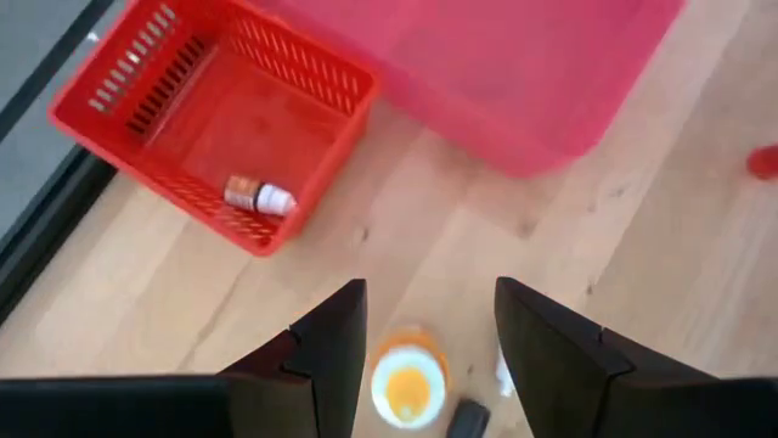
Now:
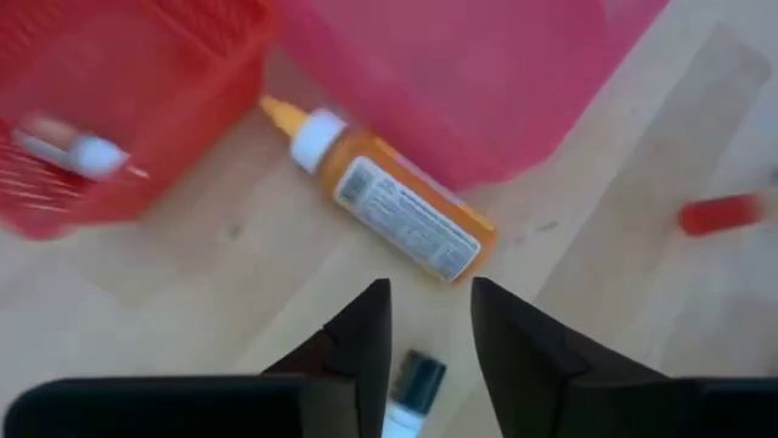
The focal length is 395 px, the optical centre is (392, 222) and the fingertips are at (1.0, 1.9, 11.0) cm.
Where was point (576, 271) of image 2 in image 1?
[648, 229]
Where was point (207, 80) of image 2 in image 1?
[339, 134]
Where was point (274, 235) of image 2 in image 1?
[393, 233]
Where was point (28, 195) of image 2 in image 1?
[245, 229]
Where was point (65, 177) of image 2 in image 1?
[250, 214]
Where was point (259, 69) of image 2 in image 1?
[368, 116]
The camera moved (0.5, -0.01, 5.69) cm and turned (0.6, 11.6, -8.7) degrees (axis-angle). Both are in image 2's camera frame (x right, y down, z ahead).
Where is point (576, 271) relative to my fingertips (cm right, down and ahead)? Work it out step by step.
Same point in image 1: (648, 229)
Lens distortion: small
With the camera's turn undone = (648, 229) rotated by (-0.6, -11.6, 8.7) degrees = (543, 261)
Parallax in x = 543 - 576 = -33 px
Pixels from centre = 543 - 392 = 151 px
Depth = (focal length * move right - pixels from centre * move ahead) / parallax = (395 * 0.5 - 151 * 5.69) / (-33) = (197.5 - 859.19) / (-33) = -661.69 / (-33) = 20.1 cm
Right of the camera = (x - centre x) * depth / focal length = (576 - 392) * 20.1 / 395 = 9.4 cm
Down from the camera = (y - centre y) * depth / focal length = (271 - 222) * 20.1 / 395 = 2.5 cm
From the fingertips = (right, down, depth) - fingertips = (9.4, 2.5, 20.1) - (1.0, 1.9, 11.0) = (8.4, 0.6, 9.1) cm
Between the fingers? no
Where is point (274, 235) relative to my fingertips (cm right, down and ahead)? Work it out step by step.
Same point in image 1: (393, 233)
Lens distortion: small
With the camera's turn undone = (393, 233) rotated by (-0.6, -11.6, 8.7) degrees = (310, 231)
Parallax in x = 310 - 274 = 36 px
Pixels from centre = 310 - 392 = -82 px
Depth = (focal length * move right - pixels from centre * move ahead) / parallax = (395 * 0.5 - (-82) * 5.69) / 36 = (197.5 - (-466.58)) / 36 = 664.08 / 36 = 18.4 cm
Right of the camera = (x - centre x) * depth / focal length = (274 - 392) * 18.4 / 395 = -5.5 cm
Down from the camera = (y - centre y) * depth / focal length = (235 - 222) * 18.4 / 395 = 0.6 cm
From the fingertips = (right, down, depth) - fingertips = (-5.5, 0.6, 18.4) - (1.0, 1.9, 11.0) = (-6.5, -1.3, 7.4) cm
Between the fingers? no
